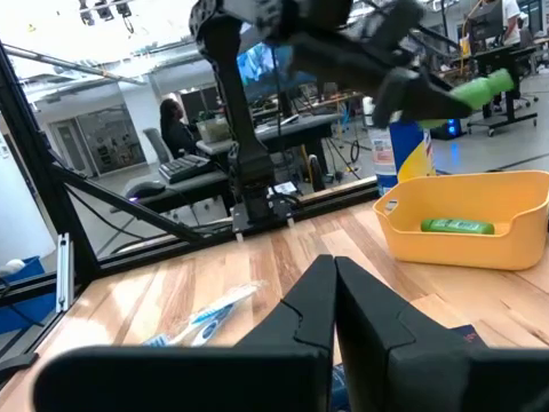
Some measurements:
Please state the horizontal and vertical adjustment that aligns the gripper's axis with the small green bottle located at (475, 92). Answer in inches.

Move 7.2 inches to the right and 1.2 inches up.

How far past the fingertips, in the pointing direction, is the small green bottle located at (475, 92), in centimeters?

33.4 centimeters from the fingertips.

